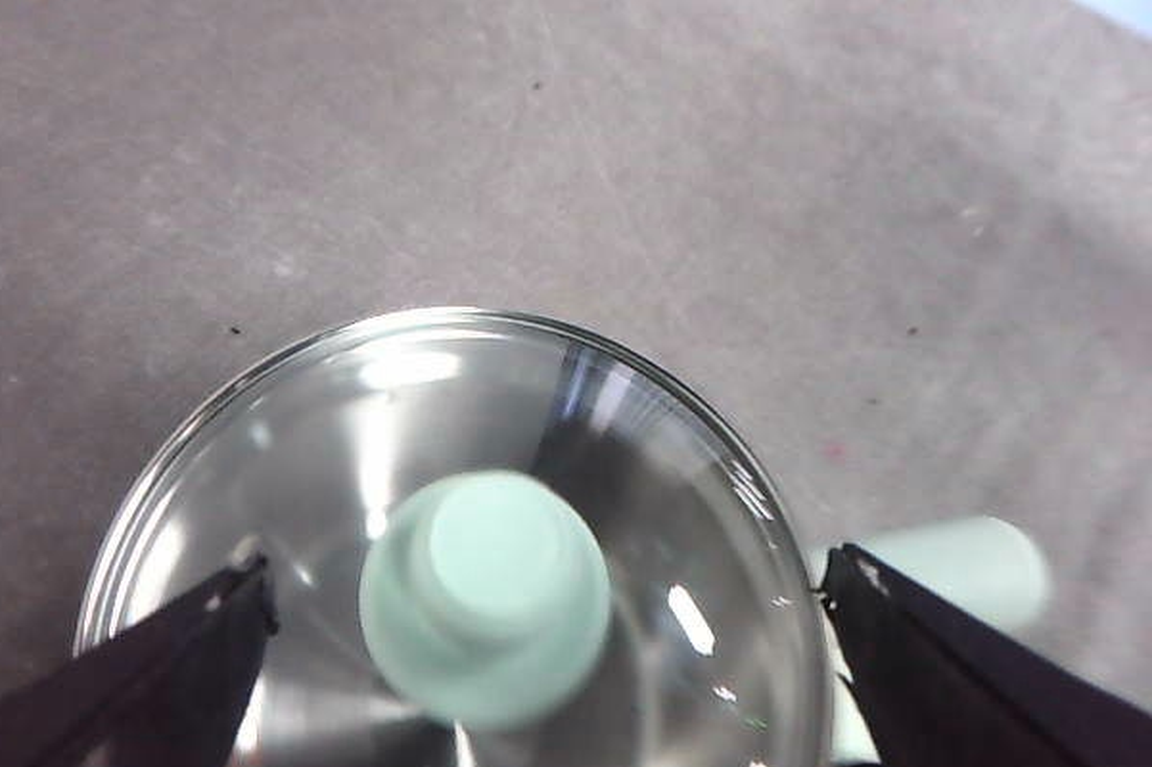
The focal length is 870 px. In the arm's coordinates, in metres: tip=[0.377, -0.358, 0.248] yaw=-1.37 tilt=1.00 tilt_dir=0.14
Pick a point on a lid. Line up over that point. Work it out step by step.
Lid: at (453, 568)
Going straight down, the gripper lands at: (535, 684)
Offset right in the picture: about -0.016 m
Offset up in the picture: about 0.013 m
Picture right, in the arm's axes = (cos(yaw), sin(yaw)) = (cos(-1.37), sin(-1.37)) = (0.199, -0.980)
Picture up, in the arm's axes = (-sin(yaw), cos(yaw)) = (0.980, 0.199)
Move = offset right * picture right + offset up * picture up = -0.016 * (0.199, -0.980) + 0.013 * (0.980, 0.199) = (0.010, 0.018) m
New position = tip + move = (0.377, -0.358) + (0.010, 0.018) = (0.387, -0.340) m
Distance to move = sqrt(0.010^2 + 0.018^2) = 0.021 m
Lined up already (within 0.02 m)? 0.021 >= 0.02, so no
